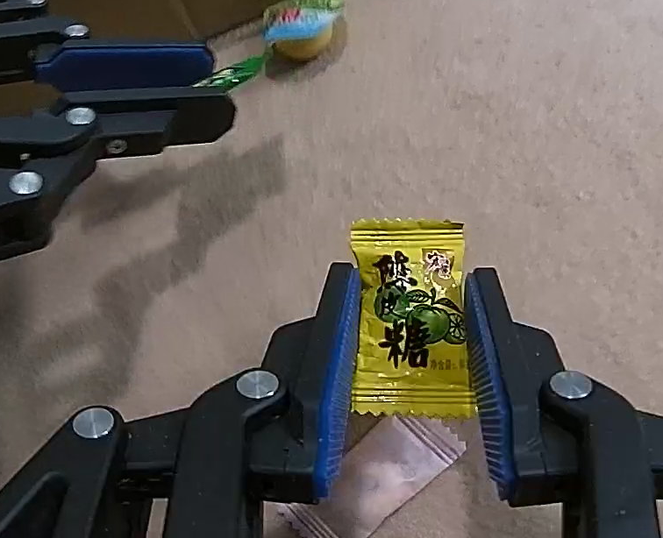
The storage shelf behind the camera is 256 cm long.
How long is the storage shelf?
256 cm
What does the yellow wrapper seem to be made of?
It seems to be made of shiny plastic film.
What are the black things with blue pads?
They are robot gripper fingers.
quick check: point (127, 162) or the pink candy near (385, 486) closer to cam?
The pink candy near (385, 486), by the look of it.
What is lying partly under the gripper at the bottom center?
It is a small pale pink packet with crimped ends.
